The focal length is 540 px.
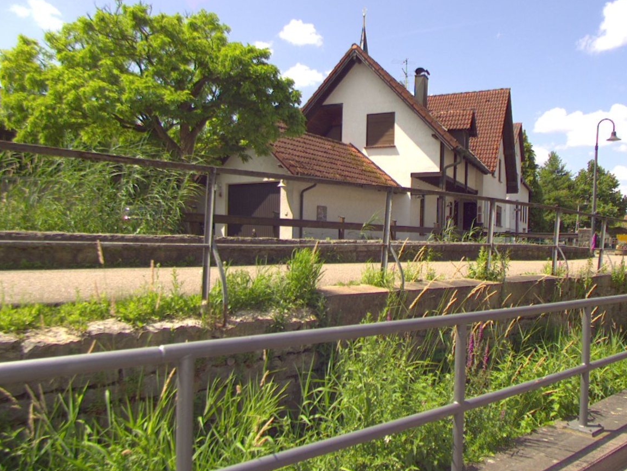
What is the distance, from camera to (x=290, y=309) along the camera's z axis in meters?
4.42

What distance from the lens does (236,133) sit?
14.1 metres

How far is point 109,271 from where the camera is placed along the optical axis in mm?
5781

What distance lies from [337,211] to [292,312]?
14146 mm

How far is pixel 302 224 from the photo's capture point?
49.0ft

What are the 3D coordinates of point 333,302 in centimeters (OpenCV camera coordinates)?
(17, 55, 464)

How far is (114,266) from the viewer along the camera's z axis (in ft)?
20.3

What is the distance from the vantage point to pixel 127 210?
10495 millimetres

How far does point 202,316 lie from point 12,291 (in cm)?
135

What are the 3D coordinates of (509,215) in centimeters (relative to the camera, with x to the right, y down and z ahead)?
(1502, -153, 4105)

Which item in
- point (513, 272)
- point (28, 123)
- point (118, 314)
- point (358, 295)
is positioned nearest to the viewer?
point (118, 314)

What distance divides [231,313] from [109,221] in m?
6.44

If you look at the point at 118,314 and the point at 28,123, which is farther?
the point at 28,123

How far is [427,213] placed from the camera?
75.3ft

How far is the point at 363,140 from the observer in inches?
860

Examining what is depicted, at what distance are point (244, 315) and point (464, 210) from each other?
1058 inches

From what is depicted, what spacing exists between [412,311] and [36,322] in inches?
132

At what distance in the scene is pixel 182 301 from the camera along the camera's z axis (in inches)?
158

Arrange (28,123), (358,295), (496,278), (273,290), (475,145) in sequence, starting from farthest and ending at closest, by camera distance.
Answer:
(475,145) > (28,123) > (496,278) > (358,295) > (273,290)

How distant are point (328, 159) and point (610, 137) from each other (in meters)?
10.3

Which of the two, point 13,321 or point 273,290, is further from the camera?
point 273,290

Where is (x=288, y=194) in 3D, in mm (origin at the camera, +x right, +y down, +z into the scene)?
(-741, -1211, 16732)

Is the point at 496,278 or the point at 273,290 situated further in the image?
the point at 496,278
